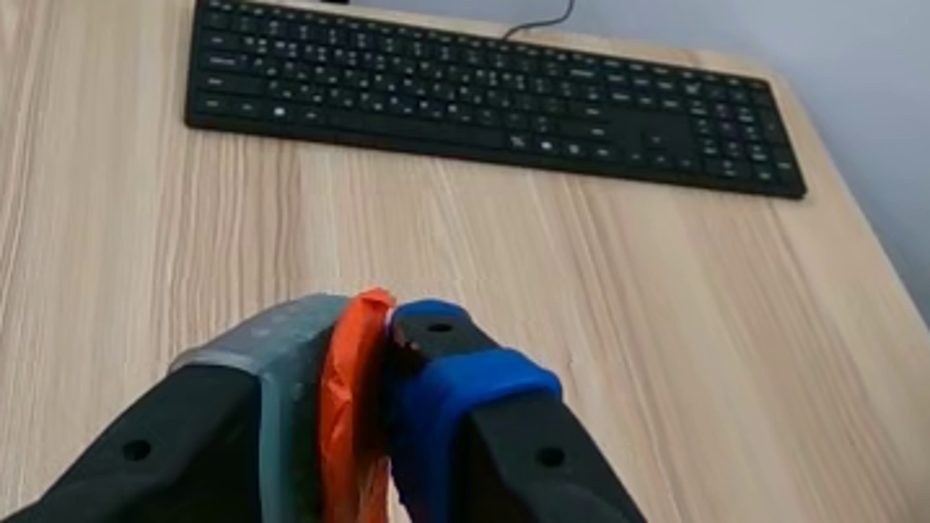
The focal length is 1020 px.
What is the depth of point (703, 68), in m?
0.74
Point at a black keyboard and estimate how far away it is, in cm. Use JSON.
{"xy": [327, 76], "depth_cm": 63.4}
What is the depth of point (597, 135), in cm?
66.5
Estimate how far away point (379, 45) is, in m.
0.66
